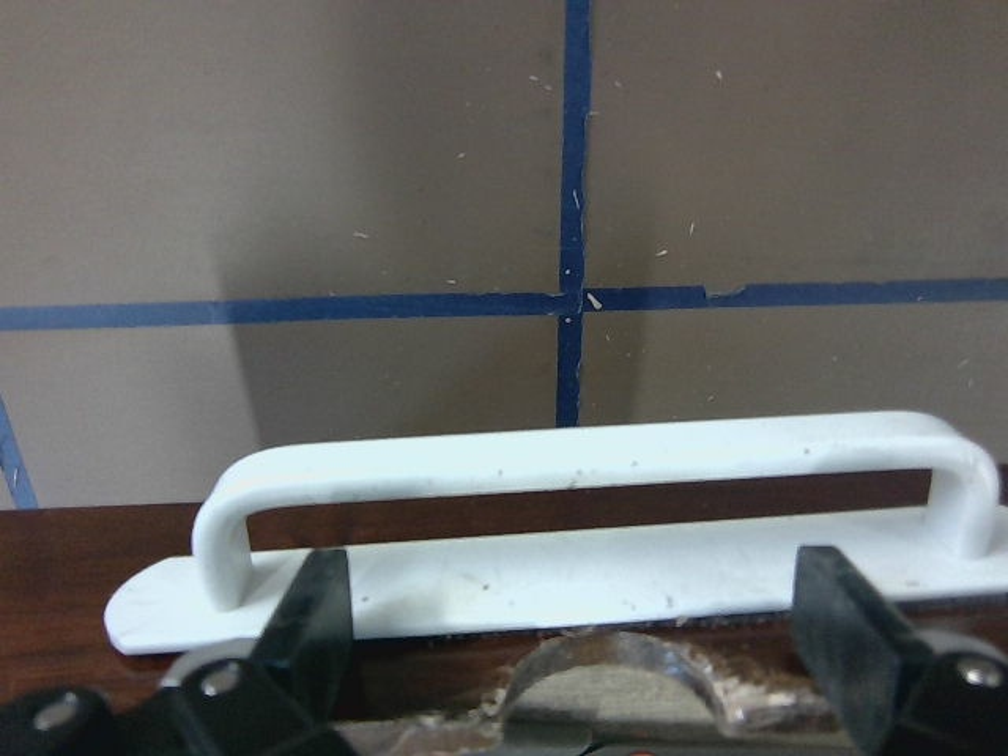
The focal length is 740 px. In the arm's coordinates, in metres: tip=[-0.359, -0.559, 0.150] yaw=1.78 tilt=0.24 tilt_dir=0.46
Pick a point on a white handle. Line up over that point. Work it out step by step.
White handle: at (583, 455)
Going straight down, the gripper lands at: (527, 312)
Gap right in the picture ≈ 0.003 m
Gap up in the picture ≈ 0.025 m (measured in the arm's xy plane; from this camera angle, the point appears below the landing spot)
Picture right, in the arm's axes = (cos(yaw), sin(yaw)) = (cos(1.78), sin(1.78)) = (-0.208, 0.978)
Picture up, in the arm's axes = (-sin(yaw), cos(yaw)) = (-0.978, -0.208)
Move = gap right × picture right + gap up × picture up = 0.003 × (-0.208, 0.978) + 0.025 × (-0.978, -0.208) = (-0.025, -0.002) m
New position = tip + move = (-0.359, -0.559) + (-0.025, -0.002) = (-0.384, -0.561) m
Length of the move = √((-0.025)² + (-0.002)²) = 0.025 m
Lined up before moving (within 0.02 m)? 0.025 ≥ 0.02, so no
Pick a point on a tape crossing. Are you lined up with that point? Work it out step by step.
Tape crossing: at (570, 300)
Going straight down, the gripper lands at: (527, 312)
Gap right in the picture ≈ 0.017 m
Gap up in the picture ≈ 0.005 m
Picture right, in the arm's axes = (cos(yaw), sin(yaw)) = (cos(1.78), sin(1.78)) = (-0.208, 0.978)
Picture up, in the arm's axes = (-sin(yaw), cos(yaw)) = (-0.978, -0.208)
Move = gap right × picture right + gap up × picture up = 0.017 × (-0.208, 0.978) + 0.005 × (-0.978, -0.208) = (-0.008, 0.016) m
New position = tip + move = (-0.359, -0.559) + (-0.008, 0.016) = (-0.367, -0.543) m
Length of the move = √((-0.008)² + 0.016²) = 0.018 m
Lined up (within 0.02 m)? 0.018 < 0.02, so yes
